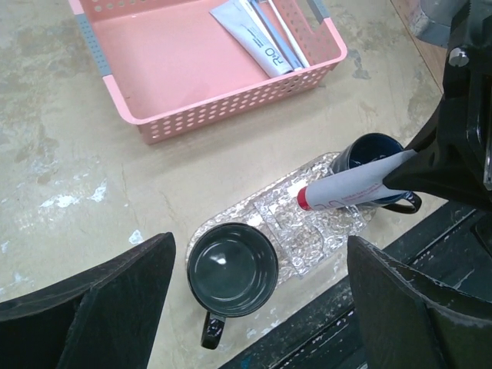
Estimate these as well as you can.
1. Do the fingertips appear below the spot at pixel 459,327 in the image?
No.
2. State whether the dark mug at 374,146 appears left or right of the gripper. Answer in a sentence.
Horizontally, the dark mug at 374,146 is offset from the gripper to the right.
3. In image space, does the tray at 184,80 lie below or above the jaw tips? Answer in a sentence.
In the frame, the tray at 184,80 is above the jaw tips.
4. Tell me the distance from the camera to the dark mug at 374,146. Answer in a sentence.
From the viewpoint of this photo, the dark mug at 374,146 is 16.9 inches away.
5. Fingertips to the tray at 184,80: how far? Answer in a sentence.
Right now, the tray at 184,80 is 14.7 inches from the gripper tips.
